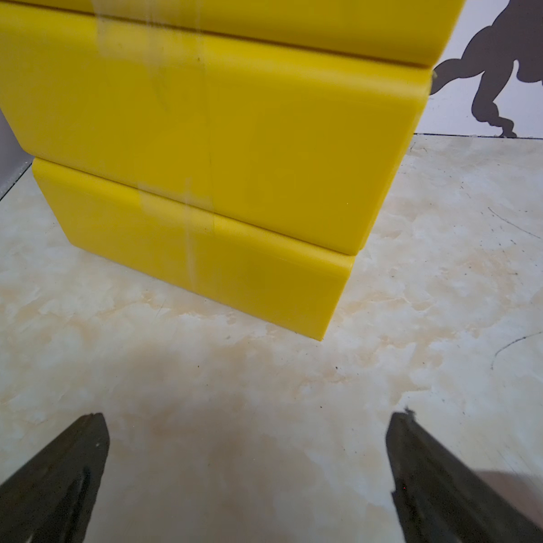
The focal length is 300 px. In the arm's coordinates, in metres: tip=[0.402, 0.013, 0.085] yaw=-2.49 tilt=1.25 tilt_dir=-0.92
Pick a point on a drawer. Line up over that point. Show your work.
Drawer: pixel (261, 132)
Going straight down, the gripper lands at: (236, 484)
Error right in the picture: about 0.007 m
Error up in the picture: about 0.084 m
Picture right, in the arm's axes = (cos(yaw), sin(yaw)) = (cos(-2.49), sin(-2.49)) = (-0.795, -0.606)
Picture up, in the arm's axes = (-sin(yaw), cos(yaw)) = (0.606, -0.795)
Move = error right * picture right + error up * picture up = 0.007 * (-0.795, -0.606) + 0.084 * (0.606, -0.795) = (0.045, -0.071) m
Goal = tip + move = (0.402, 0.013) + (0.045, -0.071) = (0.447, -0.058) m
Length of the move = sqrt(0.045^2 + (-0.071)^2) = 0.084 m
Lined up to begin with (within 0.02 m)? 0.084 >= 0.02, so no
